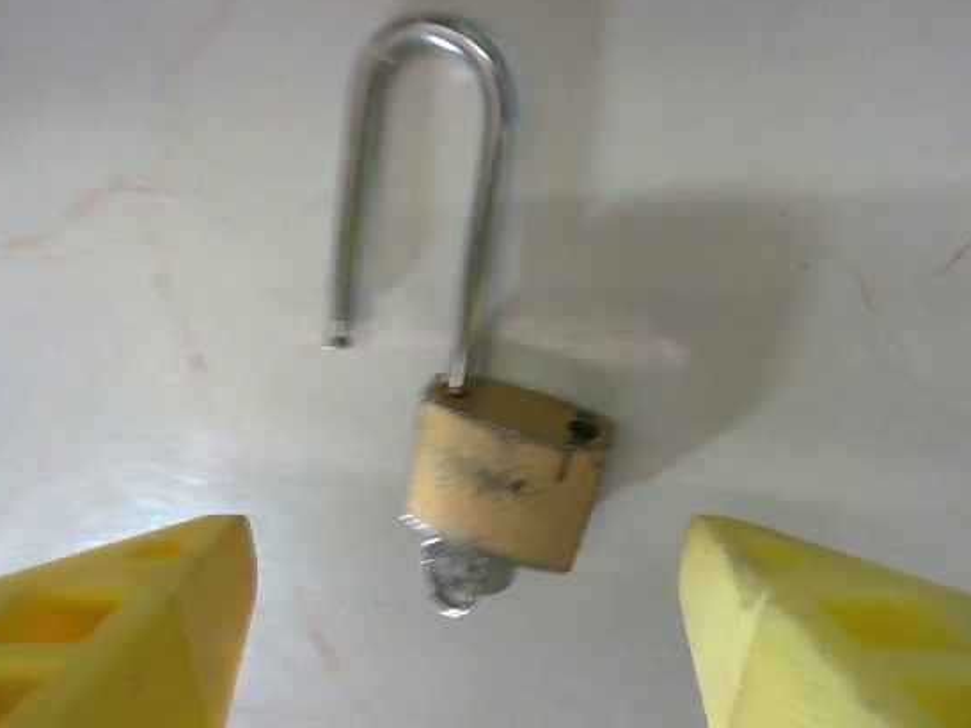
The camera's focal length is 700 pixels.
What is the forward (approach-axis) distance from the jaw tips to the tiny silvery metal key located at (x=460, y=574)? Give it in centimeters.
Approx. 2.3 cm

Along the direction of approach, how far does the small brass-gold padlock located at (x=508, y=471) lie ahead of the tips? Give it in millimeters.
Approx. 15 mm

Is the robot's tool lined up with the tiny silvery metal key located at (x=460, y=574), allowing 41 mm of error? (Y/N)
Y

